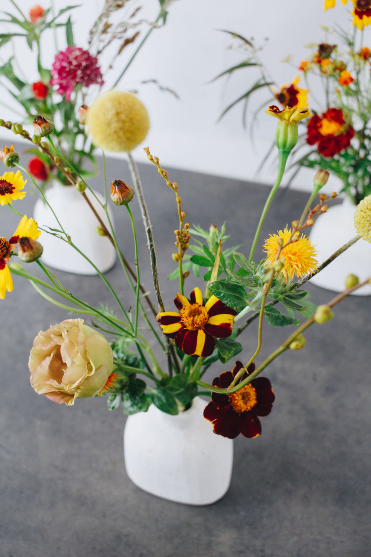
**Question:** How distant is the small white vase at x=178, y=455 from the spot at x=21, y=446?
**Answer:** 16.2 centimetres

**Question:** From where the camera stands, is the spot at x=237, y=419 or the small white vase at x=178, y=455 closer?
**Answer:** The spot at x=237, y=419 is nearer the lens.

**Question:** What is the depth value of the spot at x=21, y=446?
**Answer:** Somewhere near 46.7 centimetres.

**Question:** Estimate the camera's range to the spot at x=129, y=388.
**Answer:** 30.6 centimetres from the camera.

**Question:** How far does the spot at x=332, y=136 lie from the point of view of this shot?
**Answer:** That's 49.5 centimetres.

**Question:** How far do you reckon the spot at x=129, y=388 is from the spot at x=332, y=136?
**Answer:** About 31.4 centimetres, straight-line.

